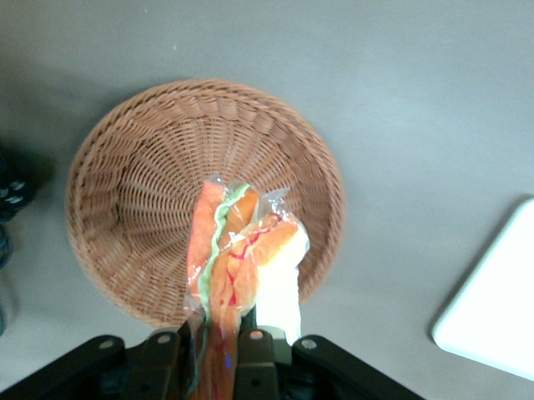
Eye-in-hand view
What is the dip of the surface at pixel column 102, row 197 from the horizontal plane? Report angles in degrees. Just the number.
59
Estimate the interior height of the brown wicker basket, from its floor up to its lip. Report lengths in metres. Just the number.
0.04
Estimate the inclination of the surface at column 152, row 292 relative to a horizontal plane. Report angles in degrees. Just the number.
55
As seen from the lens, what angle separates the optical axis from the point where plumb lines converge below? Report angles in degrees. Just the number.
19
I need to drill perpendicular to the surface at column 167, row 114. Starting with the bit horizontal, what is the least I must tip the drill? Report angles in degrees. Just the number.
29
